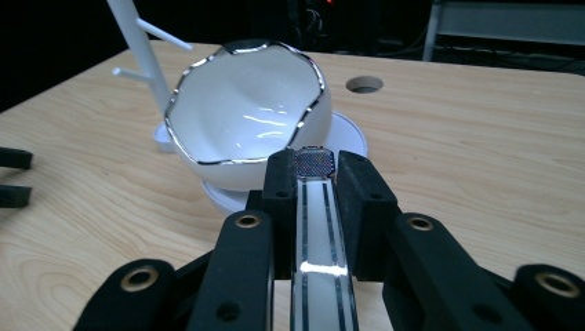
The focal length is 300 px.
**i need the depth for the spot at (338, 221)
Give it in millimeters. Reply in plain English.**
The z-distance from the camera to the spot at (338, 221) is 89mm.

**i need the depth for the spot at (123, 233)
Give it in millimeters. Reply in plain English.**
The z-distance from the camera to the spot at (123, 233) is 271mm.

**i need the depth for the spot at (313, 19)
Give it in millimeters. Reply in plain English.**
The z-distance from the camera to the spot at (313, 19) is 1723mm.

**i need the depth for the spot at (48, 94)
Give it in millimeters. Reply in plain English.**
The z-distance from the camera to the spot at (48, 94) is 541mm.

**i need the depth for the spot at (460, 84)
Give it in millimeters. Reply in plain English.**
The z-distance from the camera to the spot at (460, 84) is 374mm.

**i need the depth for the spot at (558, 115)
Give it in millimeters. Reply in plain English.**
The z-distance from the camera to the spot at (558, 115) is 308mm.

